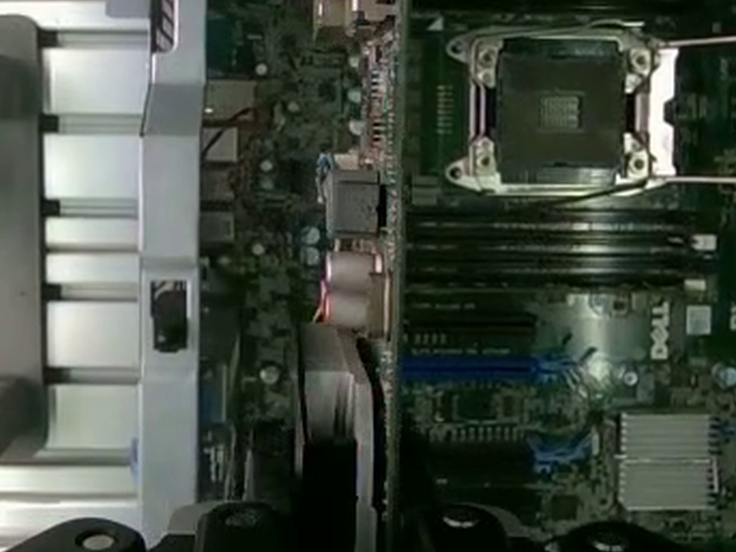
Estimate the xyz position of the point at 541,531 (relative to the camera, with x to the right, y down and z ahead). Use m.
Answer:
(0.080, 0.117, 0.411)

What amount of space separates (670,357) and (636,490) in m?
0.063

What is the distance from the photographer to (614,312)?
0.400 m

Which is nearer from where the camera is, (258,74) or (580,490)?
(258,74)

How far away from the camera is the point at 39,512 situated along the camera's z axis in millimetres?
406

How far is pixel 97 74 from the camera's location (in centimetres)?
38.1

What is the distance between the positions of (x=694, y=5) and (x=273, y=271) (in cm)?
22.4

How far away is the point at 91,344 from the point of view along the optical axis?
0.397m

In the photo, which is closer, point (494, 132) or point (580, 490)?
point (494, 132)

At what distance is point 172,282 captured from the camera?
9.06 inches

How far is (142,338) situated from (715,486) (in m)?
0.293

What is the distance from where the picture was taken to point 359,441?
127 mm

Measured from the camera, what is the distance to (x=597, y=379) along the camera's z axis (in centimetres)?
40.3

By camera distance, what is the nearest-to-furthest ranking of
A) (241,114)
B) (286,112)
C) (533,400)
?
(241,114) < (286,112) < (533,400)

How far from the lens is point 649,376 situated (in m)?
0.406

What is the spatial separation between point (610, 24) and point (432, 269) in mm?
136

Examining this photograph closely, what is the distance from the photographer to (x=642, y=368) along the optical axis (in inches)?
15.95

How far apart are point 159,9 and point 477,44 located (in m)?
0.180

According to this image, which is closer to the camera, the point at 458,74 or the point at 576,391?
the point at 458,74

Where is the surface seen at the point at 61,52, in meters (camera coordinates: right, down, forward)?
(-0.144, -0.104, 0.378)

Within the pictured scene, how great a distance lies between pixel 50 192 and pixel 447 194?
185 millimetres

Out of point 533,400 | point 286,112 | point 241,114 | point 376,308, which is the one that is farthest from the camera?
point 533,400

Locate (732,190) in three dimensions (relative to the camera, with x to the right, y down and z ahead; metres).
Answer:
(0.166, -0.040, 0.398)
